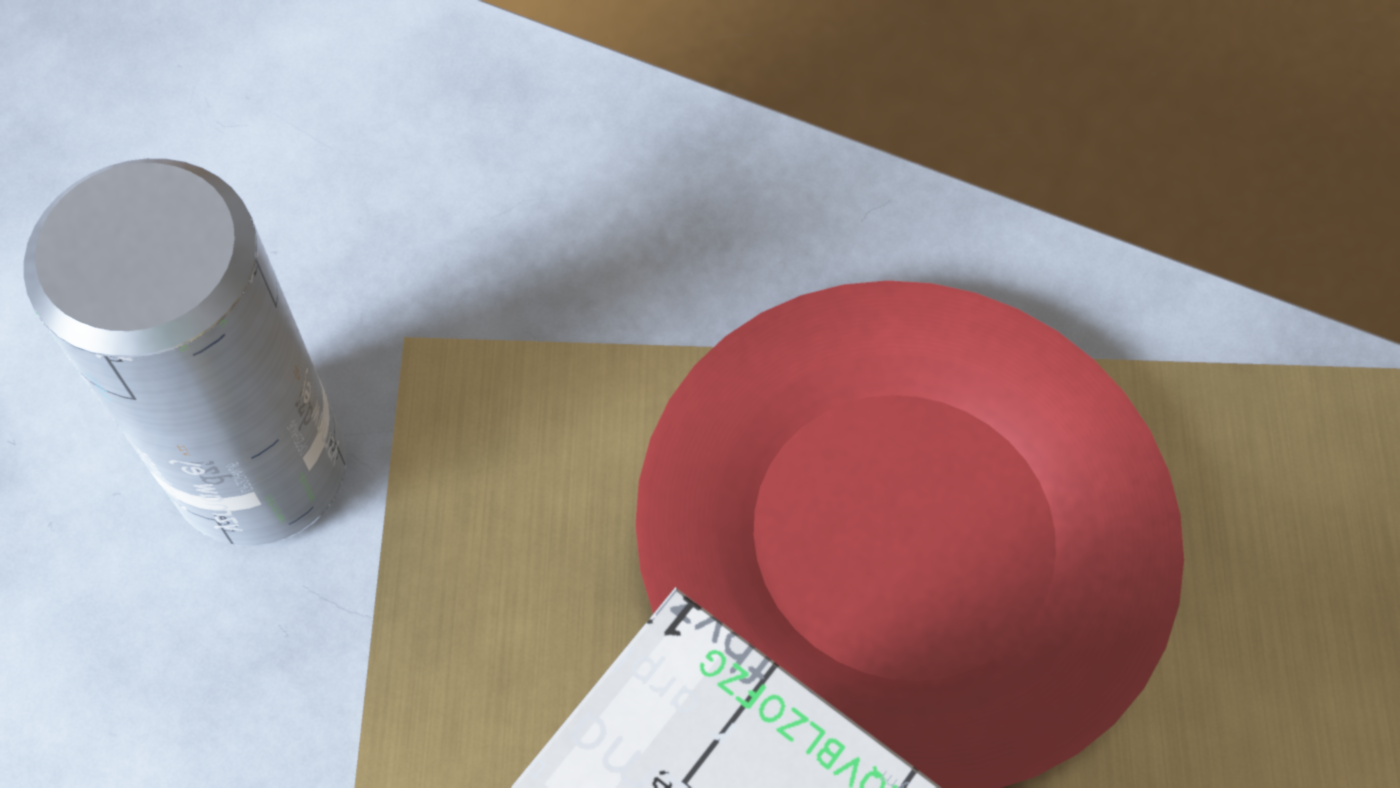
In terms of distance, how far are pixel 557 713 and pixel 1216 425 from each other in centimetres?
22.5

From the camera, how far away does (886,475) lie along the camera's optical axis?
489mm

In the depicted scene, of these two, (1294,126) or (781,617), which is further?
(1294,126)

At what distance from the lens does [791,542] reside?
47.9 centimetres

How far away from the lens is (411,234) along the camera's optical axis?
52.6 centimetres

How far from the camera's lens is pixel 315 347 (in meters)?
0.507

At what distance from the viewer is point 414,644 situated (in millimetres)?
466

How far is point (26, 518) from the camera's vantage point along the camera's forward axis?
1.571ft

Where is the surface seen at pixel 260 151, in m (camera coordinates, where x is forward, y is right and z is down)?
(0.537, -0.148, -0.082)

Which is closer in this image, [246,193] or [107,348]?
[107,348]

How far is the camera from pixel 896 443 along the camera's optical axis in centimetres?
49.4

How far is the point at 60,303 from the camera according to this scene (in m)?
0.360

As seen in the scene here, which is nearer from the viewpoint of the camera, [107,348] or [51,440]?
[107,348]

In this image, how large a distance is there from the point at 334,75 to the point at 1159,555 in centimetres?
31.7

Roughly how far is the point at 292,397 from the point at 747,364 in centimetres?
14.3

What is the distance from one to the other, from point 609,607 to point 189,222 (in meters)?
0.172

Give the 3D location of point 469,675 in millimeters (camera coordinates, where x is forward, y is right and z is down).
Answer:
(462, -67, 82)
